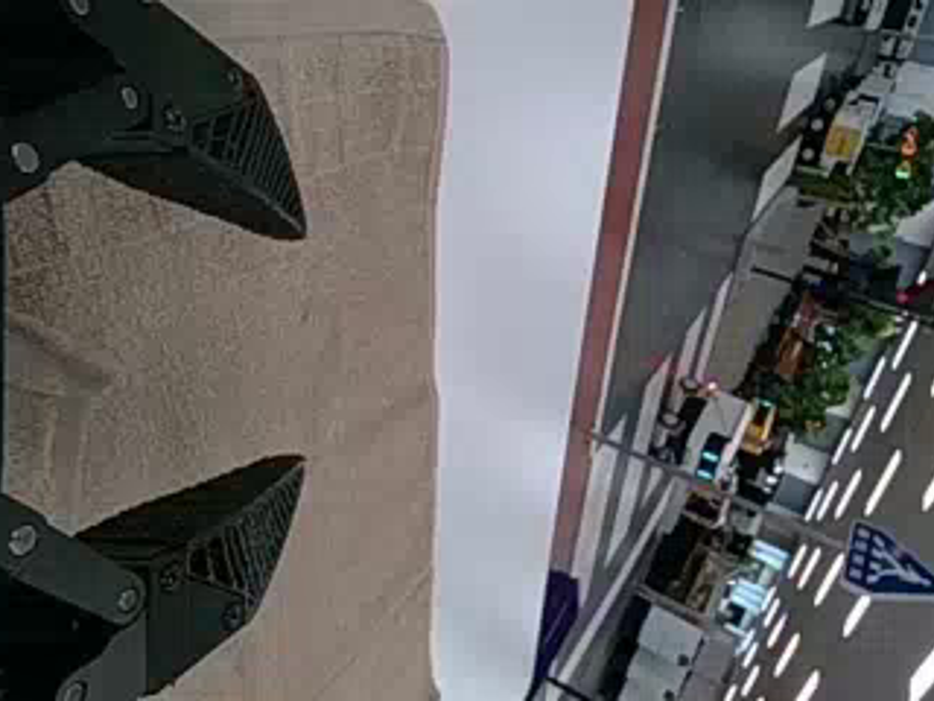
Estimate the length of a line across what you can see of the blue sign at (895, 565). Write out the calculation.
True size: about 42.1 cm
Opposite edges: (847, 556), (933, 573)
Size in pixels = sqrt((933 - 847)^2 + (573 - 556)^2) = 88 px
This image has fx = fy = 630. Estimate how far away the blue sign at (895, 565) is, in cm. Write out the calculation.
Depth = focal length * true size / size in pixels = 630 * 42.1 / 88 = 301.4 cm
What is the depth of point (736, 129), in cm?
454.7
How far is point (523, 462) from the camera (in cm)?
62.3
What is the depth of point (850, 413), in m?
11.132
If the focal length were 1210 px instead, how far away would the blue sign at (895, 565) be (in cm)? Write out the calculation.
Depth = focal length * true size / size in pixels = 1210 * 42.1 / 88 = 578.9 cm
